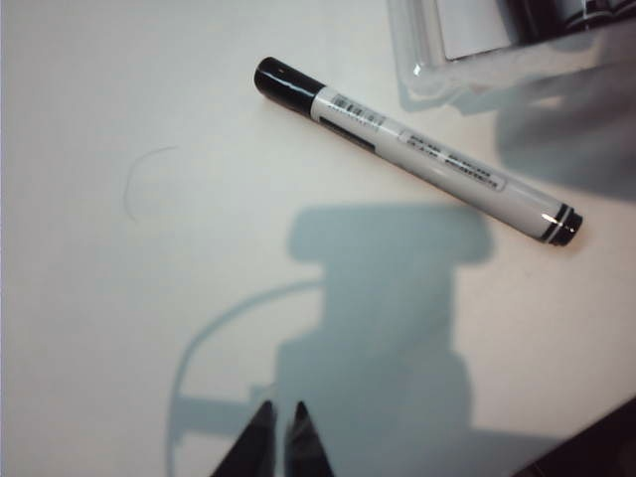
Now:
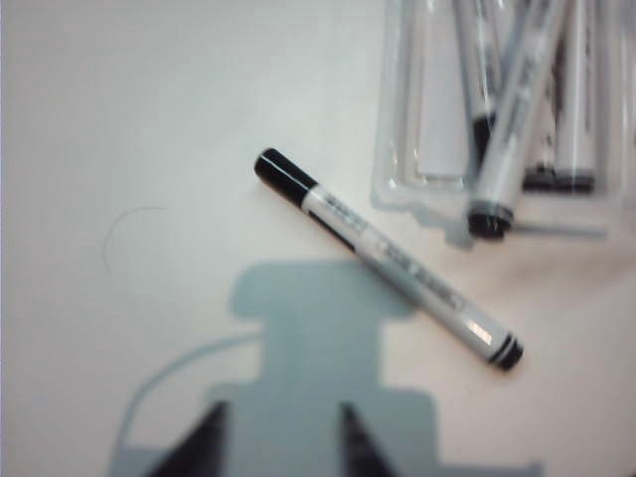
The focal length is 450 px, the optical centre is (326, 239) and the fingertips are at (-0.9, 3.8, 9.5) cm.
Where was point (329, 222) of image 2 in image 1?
[343, 124]
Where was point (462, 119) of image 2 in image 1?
out of view
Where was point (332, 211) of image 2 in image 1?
[344, 113]
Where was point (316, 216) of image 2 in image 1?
[328, 121]
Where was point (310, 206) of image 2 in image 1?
[320, 112]
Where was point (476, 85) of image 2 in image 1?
out of view
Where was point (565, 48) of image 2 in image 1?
out of view
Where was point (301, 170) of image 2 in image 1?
[304, 75]
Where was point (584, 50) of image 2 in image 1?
out of view
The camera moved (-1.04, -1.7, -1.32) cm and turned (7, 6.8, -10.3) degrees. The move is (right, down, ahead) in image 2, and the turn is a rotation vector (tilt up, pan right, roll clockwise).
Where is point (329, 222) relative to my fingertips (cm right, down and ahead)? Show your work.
In image 1: (343, 124)
Lens distortion: small
Corrected for the turn = (343, 124) rotated by (-7, -6.8, 10.3) degrees = (305, 181)
Shift in y = 181 - 222 = -41 px
Pixels from centre = 181 - 239 = -58 px
Depth = (focal length · move down - pixels from centre · move ahead) / shift = (450 · (-1.7) - (-58) · (-1.32)) / (-41) = (-765 - 76.56) / (-41) = -841.56 / (-41) = 20.5 cm
Right of the camera = (x - centre x) · depth / focal length = (329 - 326) · 20.5 / 450 = 0.1 cm
Down from the camera = (y - centre y) · depth / focal length = (222 - 239) · 20.5 / 450 = -0.8 cm
Offset = (right, down, depth) - fingertips = (0.1, -0.8, 20.5) - (-0.9, 3.8, 9.5) = (1.0, -4.6, 11.0) cm
Between the fingers? no
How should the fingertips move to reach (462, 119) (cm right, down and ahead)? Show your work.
In image 1: out of view, so can't triangulate
Estimated depth ≈ 21.1 cm
Right of the camera = (x - centre x) · depth / focal length = (462 - 326) · 21.1 / 450 = 6.4 cm
Down from the camera = (y - centre y) · depth / focal length = (119 - 239) · 21.1 / 450 = -5.6 cm
Offset = (right, down, depth) - fingertips = (6.4, -5.6, 21.1) - (-0.9, 3.8, 9.5) = (7.3, -9.4, 11.6) cm
Between the fingers? no
